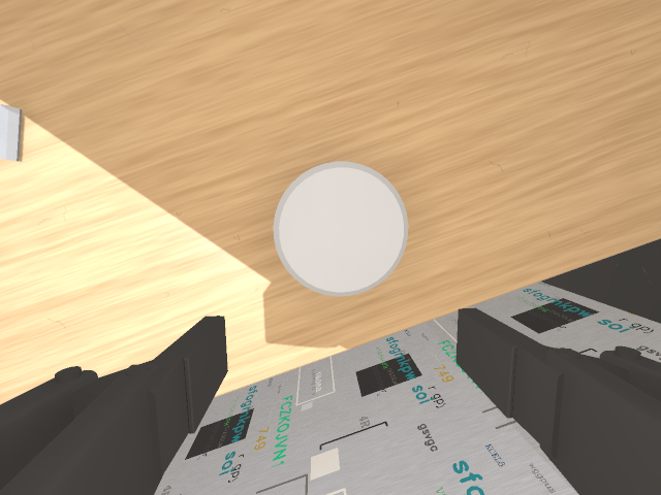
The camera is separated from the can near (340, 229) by 182 millimetres.
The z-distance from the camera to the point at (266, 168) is 208 millimetres.
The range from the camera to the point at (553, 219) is 225 millimetres.
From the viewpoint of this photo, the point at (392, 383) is 476 millimetres away.
